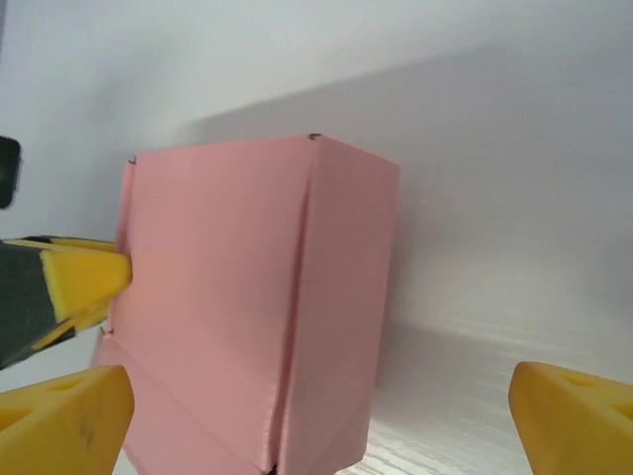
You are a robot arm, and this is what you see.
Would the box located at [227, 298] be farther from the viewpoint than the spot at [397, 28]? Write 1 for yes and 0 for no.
0
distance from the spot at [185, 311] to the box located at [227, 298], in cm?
2.5 cm
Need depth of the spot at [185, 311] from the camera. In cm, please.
13.4 cm
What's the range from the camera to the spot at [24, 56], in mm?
438 mm
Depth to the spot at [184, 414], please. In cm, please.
12.8 cm
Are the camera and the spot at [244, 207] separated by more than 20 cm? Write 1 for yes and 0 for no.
0
